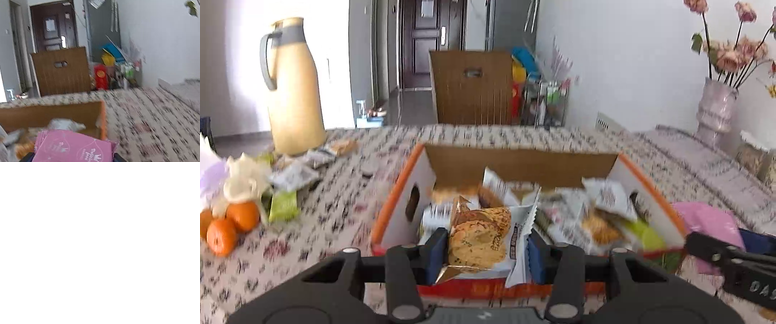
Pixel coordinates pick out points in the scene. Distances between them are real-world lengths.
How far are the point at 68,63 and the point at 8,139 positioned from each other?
3.319 ft

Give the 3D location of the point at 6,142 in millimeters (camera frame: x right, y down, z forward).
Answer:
(-172, 110, 290)

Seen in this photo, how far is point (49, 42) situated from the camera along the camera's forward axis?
4.719 meters

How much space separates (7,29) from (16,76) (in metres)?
0.965

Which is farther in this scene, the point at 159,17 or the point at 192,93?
the point at 159,17

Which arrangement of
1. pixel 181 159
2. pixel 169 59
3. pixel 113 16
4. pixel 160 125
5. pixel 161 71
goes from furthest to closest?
pixel 113 16, pixel 161 71, pixel 169 59, pixel 160 125, pixel 181 159

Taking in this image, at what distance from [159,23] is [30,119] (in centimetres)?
140.1

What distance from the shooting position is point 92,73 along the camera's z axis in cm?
209.4

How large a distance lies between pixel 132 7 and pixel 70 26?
9.270 ft

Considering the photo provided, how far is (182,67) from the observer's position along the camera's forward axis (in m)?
1.187

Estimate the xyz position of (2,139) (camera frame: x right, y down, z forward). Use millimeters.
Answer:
(-182, 107, 291)

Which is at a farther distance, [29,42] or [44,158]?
[29,42]

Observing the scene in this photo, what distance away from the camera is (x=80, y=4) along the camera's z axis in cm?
456.6

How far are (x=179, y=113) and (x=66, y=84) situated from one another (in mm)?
909

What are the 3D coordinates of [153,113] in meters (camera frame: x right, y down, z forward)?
(0.154, 0.088, 0.497)

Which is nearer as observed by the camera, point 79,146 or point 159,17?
point 79,146

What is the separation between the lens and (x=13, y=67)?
3166 mm

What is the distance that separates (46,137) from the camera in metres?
0.125

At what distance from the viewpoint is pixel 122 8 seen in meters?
2.722

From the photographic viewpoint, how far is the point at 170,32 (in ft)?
4.302

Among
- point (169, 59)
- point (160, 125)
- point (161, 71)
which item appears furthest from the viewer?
point (161, 71)

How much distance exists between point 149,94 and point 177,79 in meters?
0.732

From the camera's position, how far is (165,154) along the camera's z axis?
310mm
